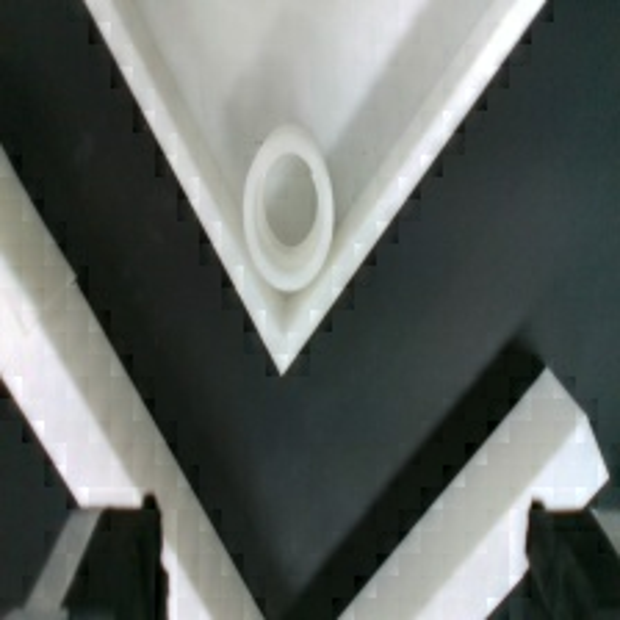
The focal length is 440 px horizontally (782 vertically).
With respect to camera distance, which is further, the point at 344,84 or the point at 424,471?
the point at 424,471

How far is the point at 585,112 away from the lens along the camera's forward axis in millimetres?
182

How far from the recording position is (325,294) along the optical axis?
0.155 m

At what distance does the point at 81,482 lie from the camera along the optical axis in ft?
0.563

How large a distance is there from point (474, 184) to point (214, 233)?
0.109 metres

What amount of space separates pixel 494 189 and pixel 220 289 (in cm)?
11.9

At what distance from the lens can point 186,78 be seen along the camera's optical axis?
17.0cm

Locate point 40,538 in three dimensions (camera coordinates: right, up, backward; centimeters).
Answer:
(-13.0, -6.2, -20.8)

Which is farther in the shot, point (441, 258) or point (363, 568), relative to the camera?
point (363, 568)

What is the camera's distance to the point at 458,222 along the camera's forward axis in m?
0.188

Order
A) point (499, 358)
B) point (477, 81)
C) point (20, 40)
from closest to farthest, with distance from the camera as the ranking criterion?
1. point (477, 81)
2. point (20, 40)
3. point (499, 358)

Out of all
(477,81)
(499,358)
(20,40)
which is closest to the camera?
(477,81)

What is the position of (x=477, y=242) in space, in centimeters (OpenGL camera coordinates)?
(7.0, 1.5, -18.9)

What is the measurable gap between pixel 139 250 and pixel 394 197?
4.20 inches

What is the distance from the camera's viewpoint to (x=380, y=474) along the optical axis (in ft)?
0.677

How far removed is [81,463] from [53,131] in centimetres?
7.4

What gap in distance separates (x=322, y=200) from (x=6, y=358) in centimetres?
12.1

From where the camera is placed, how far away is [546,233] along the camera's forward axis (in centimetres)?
19.0

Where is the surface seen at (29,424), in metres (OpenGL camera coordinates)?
(-0.129, -0.030, -0.197)

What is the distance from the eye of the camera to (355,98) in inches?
6.88

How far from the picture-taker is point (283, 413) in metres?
0.199

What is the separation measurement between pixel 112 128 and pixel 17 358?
0.060 meters
